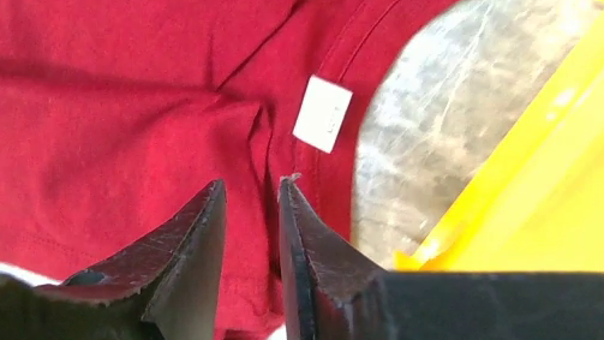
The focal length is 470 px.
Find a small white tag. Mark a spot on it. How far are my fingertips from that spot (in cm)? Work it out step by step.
Where the fingertips would meet: at (250, 192), depth ≈ 14.9 cm
Small white tag: at (326, 100), depth ≈ 19.4 cm
Ahead = object depth − fingertip depth = 19.4 − 14.9 = 4.5 cm
Right of the fingertips ≈ 2.9 cm
Down from the fingertips ≈ -3.2 cm
Total distance = √(ahead² + right² + down²) = √(4.5² + 2.9² + (-3.2)²) = 6.2 cm
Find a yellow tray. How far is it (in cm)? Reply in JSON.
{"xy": [579, 178], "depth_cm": 19.1}
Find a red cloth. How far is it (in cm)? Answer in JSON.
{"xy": [107, 22], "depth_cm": 20.8}
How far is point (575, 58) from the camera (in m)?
0.17
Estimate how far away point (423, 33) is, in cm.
19.1
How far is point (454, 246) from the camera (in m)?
0.18
